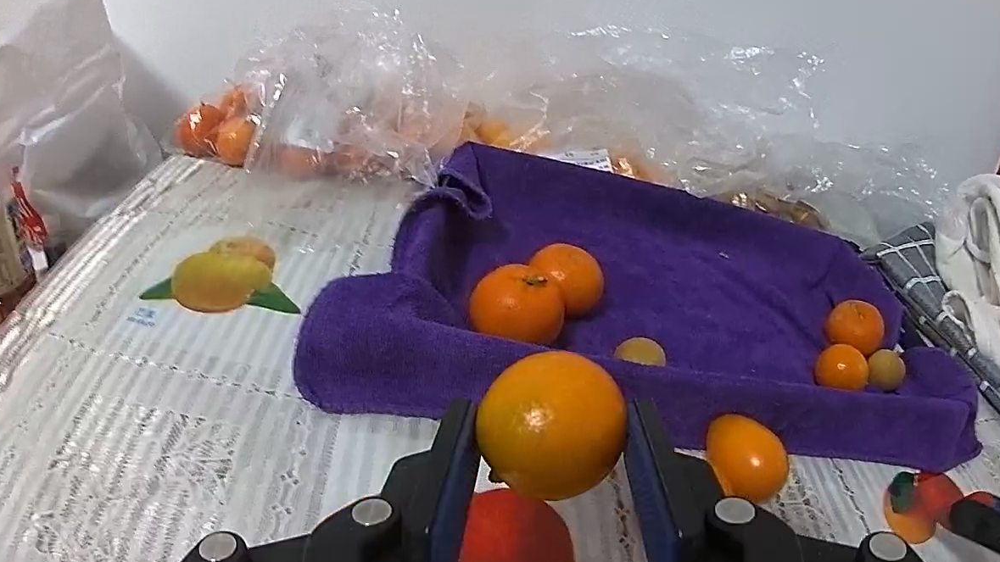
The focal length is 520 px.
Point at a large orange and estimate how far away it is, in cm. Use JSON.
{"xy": [551, 417], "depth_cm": 10.6}
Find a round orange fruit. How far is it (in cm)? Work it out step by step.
Pixel: (575, 271)
Opposite edges: (550, 245), (595, 305)
Span in pixels = sqrt((595 - 550)**2 + (305 - 245)**2) = 75 px
True span ~ 3.9 cm
Depth = focal length * true span / span in pixels = 520 * 3.9 / 75 = 27.0 cm
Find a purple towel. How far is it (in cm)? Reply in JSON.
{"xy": [735, 291], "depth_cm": 34.2}
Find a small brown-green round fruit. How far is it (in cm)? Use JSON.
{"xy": [886, 364], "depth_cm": 27.5}
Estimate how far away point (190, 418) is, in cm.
16.1
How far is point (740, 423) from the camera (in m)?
0.202
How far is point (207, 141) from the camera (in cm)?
31.5
